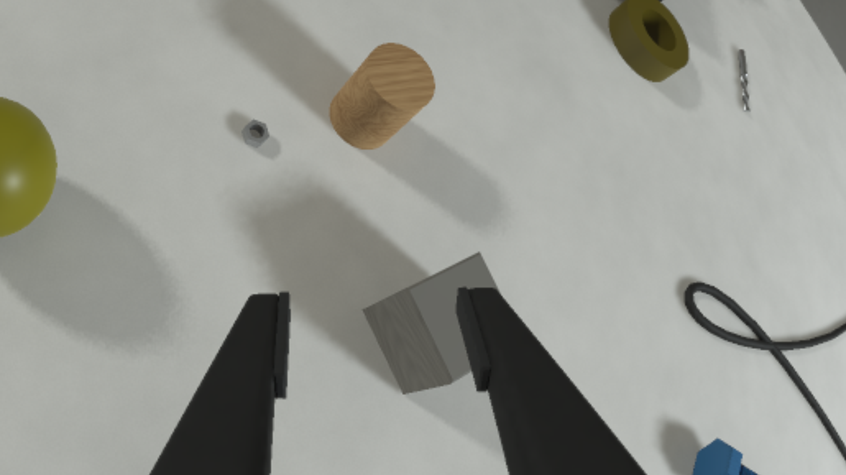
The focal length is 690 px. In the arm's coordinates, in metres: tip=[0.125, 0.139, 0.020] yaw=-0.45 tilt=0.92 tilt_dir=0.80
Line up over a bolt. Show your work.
Bolt: at (730, 474)
Going straight down, the gripper lands at: (235, 367)
Error right in the picture ≈ 0.248 m
Error up in the picture ≈ -0.062 m
Picture right, in the arm's axes = (cos(yaw), sin(yaw)) = (cos(-0.45), sin(-0.45)) = (0.900, -0.435)
Picture up, in the arm's axes = (-sin(yaw), cos(yaw)) = (0.435, 0.900)
Move = error right × picture right + error up × picture up = 0.248 × (0.900, -0.435) + (-0.062) × (0.435, 0.900) = (0.196, -0.164) m
Goal = tip + move = (0.125, 0.139) + (0.196, -0.164) = (0.321, -0.025) m
Distance to move = √(0.196² + (-0.164)²) = 0.256 m
Lined up already (within 0.02 m)? 0.256 ≥ 0.02, so no
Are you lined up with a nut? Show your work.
Nut: at (258, 129)
Going straight down, the gripper lands at: (235, 367)
Error right in the picture ≈ 0.008 m
Error up in the picture ≈ 0.098 m
Picture right, in the arm's axes = (cos(yaw), sin(yaw)) = (cos(-0.45), sin(-0.45)) = (0.900, -0.435)
Picture up, in the arm's axes = (-sin(yaw), cos(yaw)) = (0.435, 0.900)
Move = error right × picture right + error up × picture up = 0.008 × (0.900, -0.435) + 0.098 × (0.435, 0.900) = (0.050, 0.085) m
Goal = tip + move = (0.125, 0.139) + (0.050, 0.085) = (0.175, 0.224) m
Distance to move = √(0.050² + 0.085²) = 0.099 m
Lined up (within 0.02 m)? 0.099 ≥ 0.02, so no
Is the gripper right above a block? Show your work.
Block: at (427, 326)
Going straight down, the gripper lands at: (235, 367)
Error right in the picture ≈ 0.061 m
Error up in the picture ≈ 0.012 m
Picture right, in the arm's axes = (cos(yaw), sin(yaw)) = (cos(-0.45), sin(-0.45)) = (0.900, -0.435)
Picture up, in the arm's axes = (-sin(yaw), cos(yaw)) = (0.435, 0.900)
Move = error right × picture right + error up × picture up = 0.061 × (0.900, -0.435) + 0.012 × (0.435, 0.900) = (0.060, -0.016) m
Goal = tip + move = (0.125, 0.139) + (0.060, -0.016) = (0.185, 0.123) m
Distance to move = √(0.060² + (-0.016)²) = 0.062 m
Lined up (within 0.02 m)? 0.062 ≥ 0.02, so no
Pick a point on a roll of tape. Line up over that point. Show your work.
Roll of tape: at (639, 43)
Going straight down, the gripper lands at: (235, 367)
Error right in the picture ≈ 0.244 m
Error up in the picture ≈ 0.194 m
Picture right, in the arm's axes = (cos(yaw), sin(yaw)) = (cos(-0.45), sin(-0.45)) = (0.900, -0.435)
Picture up, in the arm's axes = (-sin(yaw), cos(yaw)) = (0.435, 0.900)
Move = error right × picture right + error up × picture up = 0.244 × (0.900, -0.435) + 0.194 × (0.435, 0.900) = (0.304, 0.068) m
Goal = tip + move = (0.125, 0.139) + (0.304, 0.068) = (0.429, 0.207) m
Distance to move = √(0.304² + 0.068²) = 0.312 m
Lined up already (within 0.02 m)? 0.312 ≥ 0.02, so no
